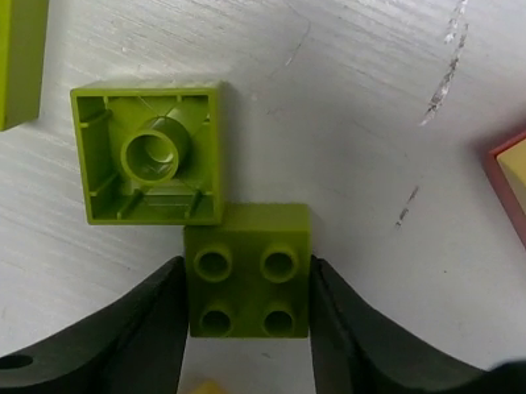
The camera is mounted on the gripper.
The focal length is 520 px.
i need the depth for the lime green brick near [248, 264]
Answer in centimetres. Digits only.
13.1
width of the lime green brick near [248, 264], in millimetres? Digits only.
31
